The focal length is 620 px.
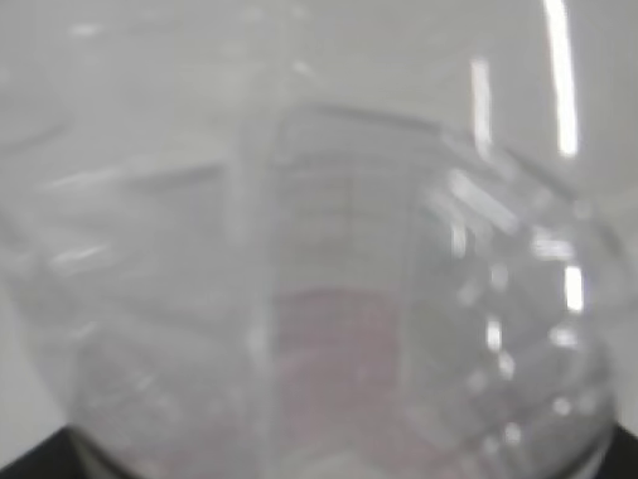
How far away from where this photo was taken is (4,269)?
0.805 feet

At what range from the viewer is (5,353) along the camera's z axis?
0.25 m

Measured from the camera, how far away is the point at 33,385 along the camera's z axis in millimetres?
267

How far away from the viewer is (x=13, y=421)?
256mm
